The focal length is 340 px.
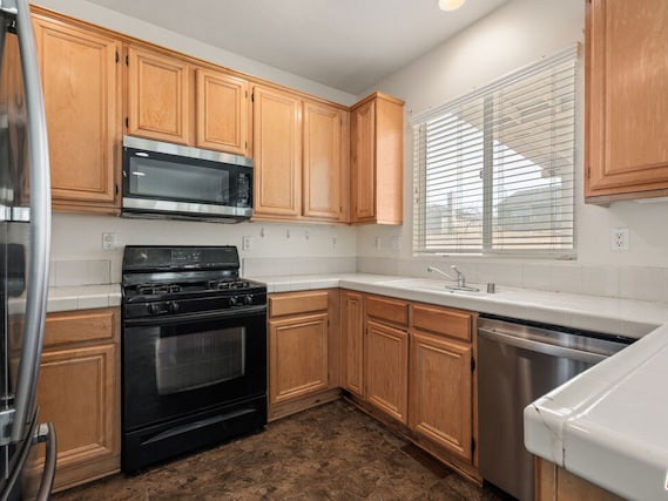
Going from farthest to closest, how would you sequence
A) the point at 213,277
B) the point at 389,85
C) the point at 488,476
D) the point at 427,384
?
the point at 389,85 → the point at 213,277 → the point at 427,384 → the point at 488,476

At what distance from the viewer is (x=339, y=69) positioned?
3.04 metres

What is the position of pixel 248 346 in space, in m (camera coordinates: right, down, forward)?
(-0.54, 0.61, 2.20)

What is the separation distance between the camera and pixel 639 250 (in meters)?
1.62

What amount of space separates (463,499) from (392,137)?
2.51 m

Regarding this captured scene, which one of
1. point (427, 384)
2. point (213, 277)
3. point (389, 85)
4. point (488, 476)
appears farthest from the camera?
point (389, 85)

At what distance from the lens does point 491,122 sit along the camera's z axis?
2311 millimetres

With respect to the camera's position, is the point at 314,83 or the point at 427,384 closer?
the point at 427,384

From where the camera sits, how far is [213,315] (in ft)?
6.77

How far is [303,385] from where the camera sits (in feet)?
8.14

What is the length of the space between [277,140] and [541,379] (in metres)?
2.33

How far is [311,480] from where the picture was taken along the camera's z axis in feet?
5.85

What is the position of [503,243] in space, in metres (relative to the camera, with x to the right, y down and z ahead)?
(1.11, -0.05, 2.23)

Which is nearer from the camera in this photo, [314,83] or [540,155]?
[540,155]

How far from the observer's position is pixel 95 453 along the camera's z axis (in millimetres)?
1783

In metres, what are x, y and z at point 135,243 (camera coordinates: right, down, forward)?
(-1.36, -0.05, 2.43)

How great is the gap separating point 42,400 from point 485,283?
8.28 feet

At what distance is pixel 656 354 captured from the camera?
768 millimetres

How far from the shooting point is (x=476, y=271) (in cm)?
236

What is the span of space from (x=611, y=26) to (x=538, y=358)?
143 cm

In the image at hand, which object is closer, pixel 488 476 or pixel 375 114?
pixel 488 476

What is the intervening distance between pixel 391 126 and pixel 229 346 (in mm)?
2138

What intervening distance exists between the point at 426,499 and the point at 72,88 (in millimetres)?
2868
